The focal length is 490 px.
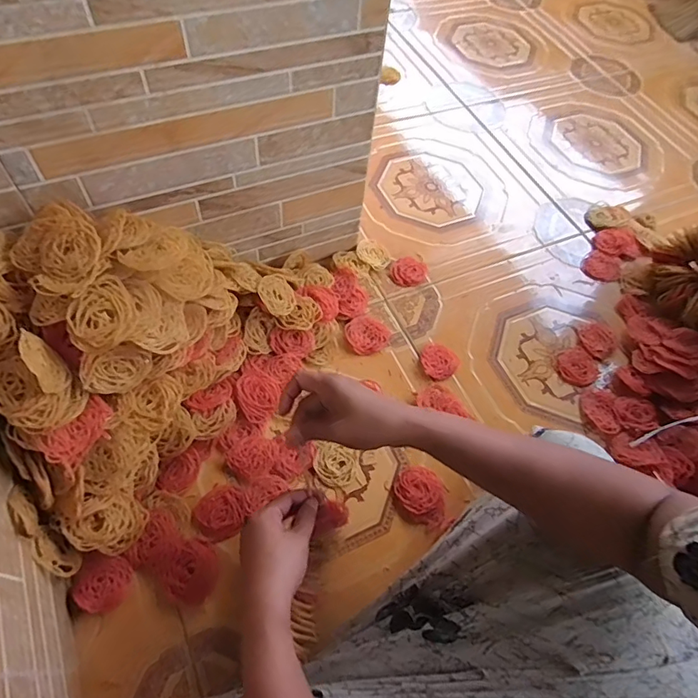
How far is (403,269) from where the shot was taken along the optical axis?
789 millimetres

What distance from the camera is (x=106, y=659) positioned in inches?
19.37

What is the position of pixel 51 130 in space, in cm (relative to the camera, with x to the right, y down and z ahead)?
(-27.7, -20.4, 46.0)

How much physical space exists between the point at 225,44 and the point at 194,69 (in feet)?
0.124

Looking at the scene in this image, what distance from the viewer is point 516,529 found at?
48.6cm

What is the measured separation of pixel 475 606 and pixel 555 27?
142.1 cm

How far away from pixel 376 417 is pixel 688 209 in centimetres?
88.4

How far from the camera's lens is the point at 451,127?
1.029m

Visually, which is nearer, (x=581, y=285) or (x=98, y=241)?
(x=98, y=241)

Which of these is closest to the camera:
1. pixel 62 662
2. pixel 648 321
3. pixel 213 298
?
pixel 62 662

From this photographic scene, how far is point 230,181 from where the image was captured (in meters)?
0.596

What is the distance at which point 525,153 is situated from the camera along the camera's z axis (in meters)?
1.000

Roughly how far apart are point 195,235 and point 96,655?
0.475 metres

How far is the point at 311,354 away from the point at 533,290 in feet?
1.249

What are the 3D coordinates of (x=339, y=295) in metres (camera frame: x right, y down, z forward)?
(-0.014, -0.080, 0.737)

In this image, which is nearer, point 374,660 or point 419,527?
point 374,660

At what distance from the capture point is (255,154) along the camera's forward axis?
581 millimetres

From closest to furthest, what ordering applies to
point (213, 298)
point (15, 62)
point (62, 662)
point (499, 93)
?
point (15, 62) → point (62, 662) → point (213, 298) → point (499, 93)

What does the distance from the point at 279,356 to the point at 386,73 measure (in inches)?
32.05

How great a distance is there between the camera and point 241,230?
668mm

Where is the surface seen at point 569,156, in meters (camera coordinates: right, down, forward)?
(0.452, -0.394, 1.011)

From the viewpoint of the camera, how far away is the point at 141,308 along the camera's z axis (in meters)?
0.466

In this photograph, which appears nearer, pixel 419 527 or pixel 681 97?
pixel 419 527
